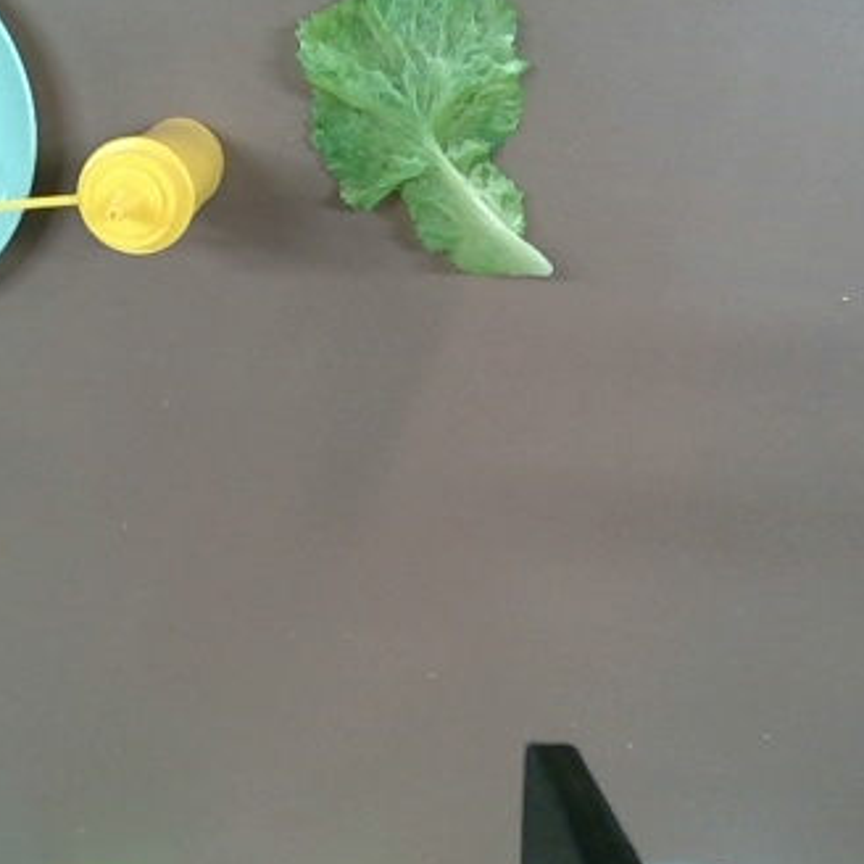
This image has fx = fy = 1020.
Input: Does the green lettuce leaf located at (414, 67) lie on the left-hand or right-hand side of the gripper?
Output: right
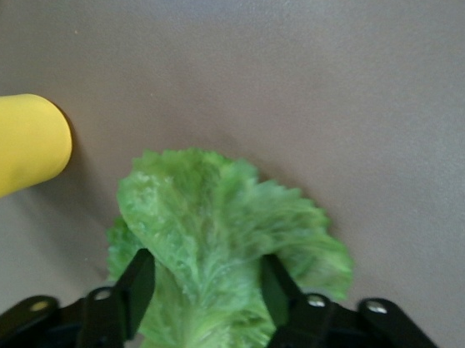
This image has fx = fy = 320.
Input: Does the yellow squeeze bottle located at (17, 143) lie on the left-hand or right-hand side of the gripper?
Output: left
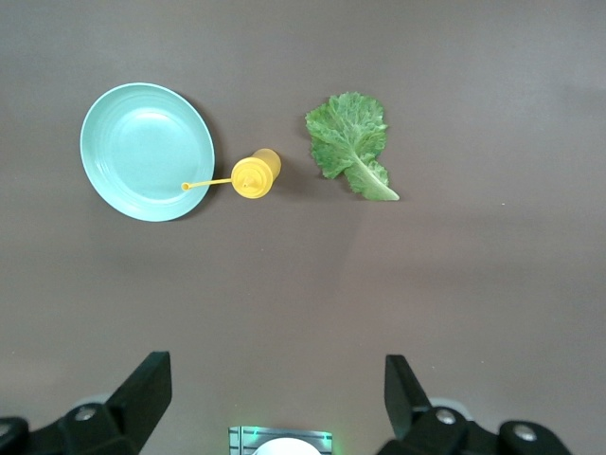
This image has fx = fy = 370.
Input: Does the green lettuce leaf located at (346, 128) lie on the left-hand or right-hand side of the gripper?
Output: right
